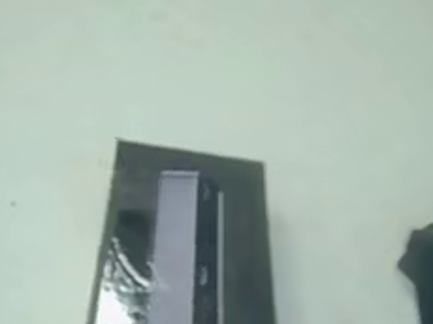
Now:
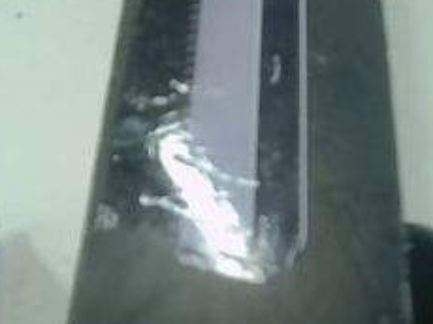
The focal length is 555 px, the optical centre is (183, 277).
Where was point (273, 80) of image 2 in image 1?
[202, 282]
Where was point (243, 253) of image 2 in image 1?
out of view
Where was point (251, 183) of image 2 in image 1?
out of view
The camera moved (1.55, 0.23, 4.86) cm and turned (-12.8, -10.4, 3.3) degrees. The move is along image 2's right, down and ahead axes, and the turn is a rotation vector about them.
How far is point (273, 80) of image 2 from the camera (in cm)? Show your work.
Same point in image 1: (202, 282)
Lens distortion: small
With the camera's turn undone = (202, 282) rotated by (12.8, 10.4, -3.3) degrees = (303, 150)
Shift in y = 150 − 80 = 70 px
Pixels from centre = 150 − 277 = -127 px
Depth = (focal length × move down − pixels from centre × move ahead) ÷ shift = (555 × 0.23 − (-127) × 4.86) ÷ 70 = (127.65 − (-617.22)) ÷ 70 = 744.87 ÷ 70 = 10.6 cm
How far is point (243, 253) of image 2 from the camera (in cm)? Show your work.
Same point in image 1: out of view, so can't triangulate
Estimated depth ≈ 8.8 cm
